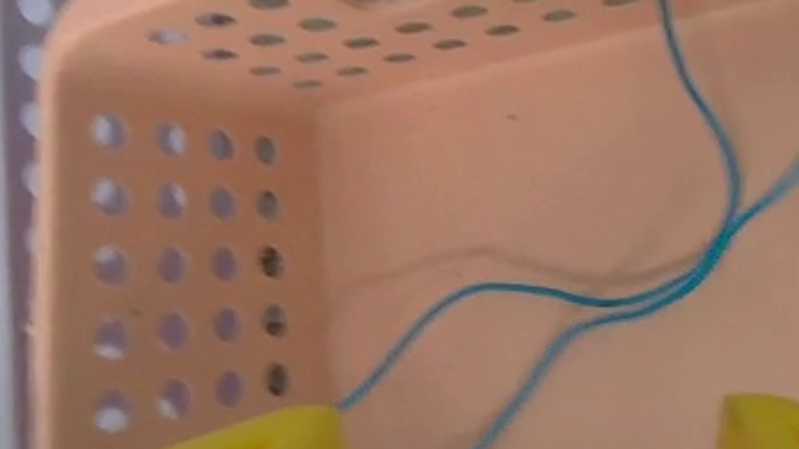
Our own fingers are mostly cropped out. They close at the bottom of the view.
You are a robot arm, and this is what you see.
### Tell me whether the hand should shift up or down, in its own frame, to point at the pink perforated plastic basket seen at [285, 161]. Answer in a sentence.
Move the gripper down.

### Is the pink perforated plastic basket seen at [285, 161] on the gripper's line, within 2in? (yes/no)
No

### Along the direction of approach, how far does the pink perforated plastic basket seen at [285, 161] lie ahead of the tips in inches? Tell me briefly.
5.6in forward.

